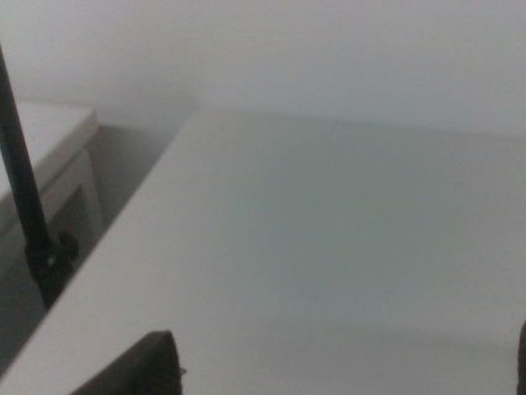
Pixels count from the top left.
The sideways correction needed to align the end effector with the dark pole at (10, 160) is 10.4 inches to the left.
